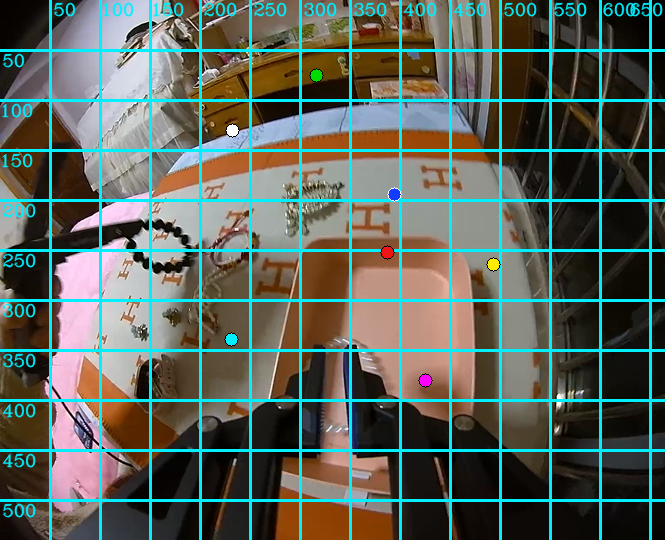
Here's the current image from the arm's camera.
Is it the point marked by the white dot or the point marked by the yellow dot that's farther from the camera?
That's the point marked by the white dot.
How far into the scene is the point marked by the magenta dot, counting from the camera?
It's 17.3 cm away.
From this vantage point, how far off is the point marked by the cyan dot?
The camera is 23.2 cm from the point marked by the cyan dot.
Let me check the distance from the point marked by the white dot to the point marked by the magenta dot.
It comes to 142.2 cm.
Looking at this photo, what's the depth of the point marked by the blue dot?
26.5 cm, roughly.
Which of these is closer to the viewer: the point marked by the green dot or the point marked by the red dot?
The point marked by the red dot, I think.
